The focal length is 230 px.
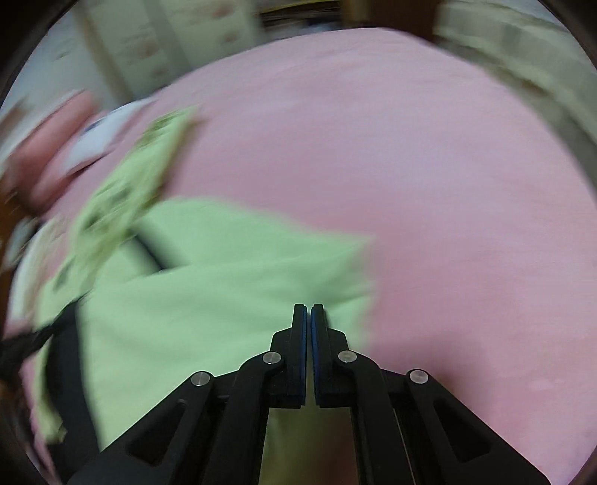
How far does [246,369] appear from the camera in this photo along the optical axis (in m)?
0.06

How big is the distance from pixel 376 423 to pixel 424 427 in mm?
13

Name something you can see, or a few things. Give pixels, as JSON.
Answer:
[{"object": "jacket", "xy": [209, 284]}]

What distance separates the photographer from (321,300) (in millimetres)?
100

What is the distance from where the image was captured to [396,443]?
0.115ft

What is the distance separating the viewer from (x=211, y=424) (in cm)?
4.6

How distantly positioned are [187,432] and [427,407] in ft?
0.20

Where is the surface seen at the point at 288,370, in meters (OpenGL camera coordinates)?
(-0.004, -0.035, -0.064)

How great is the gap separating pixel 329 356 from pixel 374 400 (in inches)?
0.92

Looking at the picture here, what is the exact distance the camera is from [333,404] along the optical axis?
0.185 ft

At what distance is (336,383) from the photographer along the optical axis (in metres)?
0.06

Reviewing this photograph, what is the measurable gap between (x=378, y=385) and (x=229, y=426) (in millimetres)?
40

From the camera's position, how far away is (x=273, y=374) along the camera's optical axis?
0.06 meters

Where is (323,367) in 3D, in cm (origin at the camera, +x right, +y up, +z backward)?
(0.6, -3.4, -6.4)

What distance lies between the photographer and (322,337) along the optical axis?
7.7cm

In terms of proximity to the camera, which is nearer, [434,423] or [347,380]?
[434,423]
